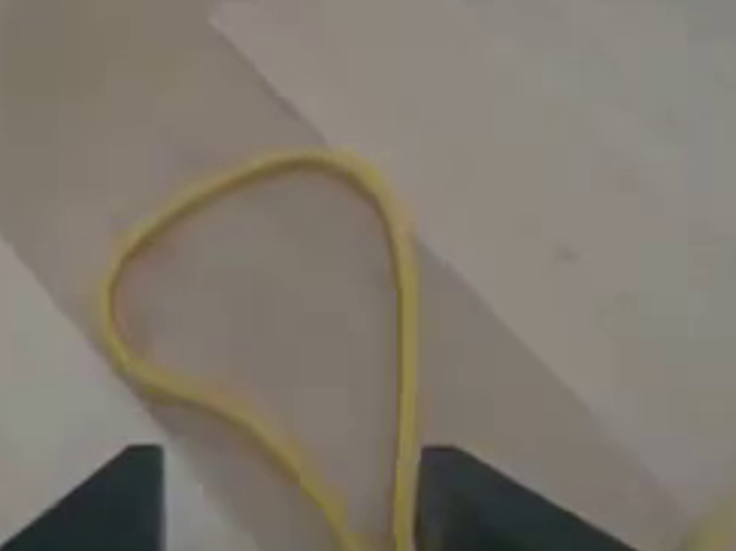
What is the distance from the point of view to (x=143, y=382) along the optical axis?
133 millimetres

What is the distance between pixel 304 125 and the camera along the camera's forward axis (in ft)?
0.506

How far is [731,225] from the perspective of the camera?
0.157 m

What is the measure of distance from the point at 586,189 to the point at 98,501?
0.308 feet

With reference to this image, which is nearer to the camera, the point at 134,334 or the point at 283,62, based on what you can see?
the point at 134,334

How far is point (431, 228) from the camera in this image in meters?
0.149

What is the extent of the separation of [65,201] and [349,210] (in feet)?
0.139

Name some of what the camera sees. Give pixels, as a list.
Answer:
- long yellow rubber band (280, 398)

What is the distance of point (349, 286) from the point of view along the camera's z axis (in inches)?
5.66

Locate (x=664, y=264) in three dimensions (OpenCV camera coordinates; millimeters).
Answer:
(42, -1, 152)

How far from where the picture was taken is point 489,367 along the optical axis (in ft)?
0.464

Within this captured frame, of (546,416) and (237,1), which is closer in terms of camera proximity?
(546,416)

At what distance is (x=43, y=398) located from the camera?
130mm

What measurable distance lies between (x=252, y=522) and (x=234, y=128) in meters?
0.061

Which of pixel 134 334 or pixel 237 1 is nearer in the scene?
pixel 134 334

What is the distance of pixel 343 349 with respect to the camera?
0.139 metres

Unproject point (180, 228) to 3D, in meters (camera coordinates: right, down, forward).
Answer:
(-0.028, -0.007, 0.144)

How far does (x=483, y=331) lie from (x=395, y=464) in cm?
2.4
